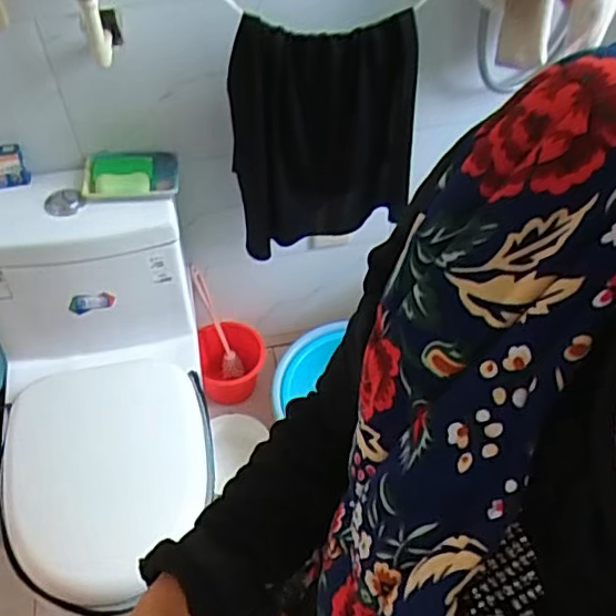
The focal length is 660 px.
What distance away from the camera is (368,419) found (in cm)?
26.8

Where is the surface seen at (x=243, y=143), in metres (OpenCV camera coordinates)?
(-0.100, -0.251, 1.019)

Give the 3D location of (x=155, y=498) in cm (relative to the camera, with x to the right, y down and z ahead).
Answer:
(-24.8, 30.9, 104.8)

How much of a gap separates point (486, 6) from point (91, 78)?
61.4cm

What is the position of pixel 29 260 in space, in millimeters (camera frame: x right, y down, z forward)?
(-448, -76, 1044)

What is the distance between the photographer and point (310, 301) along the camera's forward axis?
60.56 inches

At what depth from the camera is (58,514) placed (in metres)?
0.984

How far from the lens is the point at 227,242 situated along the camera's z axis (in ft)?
4.357

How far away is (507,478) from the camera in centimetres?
21.6

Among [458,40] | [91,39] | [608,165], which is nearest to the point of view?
[608,165]

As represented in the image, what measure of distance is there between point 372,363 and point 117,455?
0.877 meters

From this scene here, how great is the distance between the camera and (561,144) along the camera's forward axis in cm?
21.9

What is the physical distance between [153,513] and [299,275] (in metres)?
0.635

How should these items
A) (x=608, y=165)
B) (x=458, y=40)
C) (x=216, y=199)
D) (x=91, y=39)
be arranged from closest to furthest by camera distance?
(x=608, y=165) → (x=91, y=39) → (x=458, y=40) → (x=216, y=199)

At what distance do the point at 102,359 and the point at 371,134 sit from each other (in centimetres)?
60.5

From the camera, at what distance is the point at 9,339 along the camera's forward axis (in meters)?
1.138

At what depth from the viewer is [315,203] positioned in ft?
3.819

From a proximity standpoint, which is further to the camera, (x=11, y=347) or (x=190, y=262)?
(x=190, y=262)

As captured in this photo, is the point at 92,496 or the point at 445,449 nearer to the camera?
the point at 445,449

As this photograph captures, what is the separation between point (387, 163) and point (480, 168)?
37.77 inches

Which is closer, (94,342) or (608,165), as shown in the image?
(608,165)

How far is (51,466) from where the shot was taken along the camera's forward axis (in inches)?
40.40

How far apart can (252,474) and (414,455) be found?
0.217m
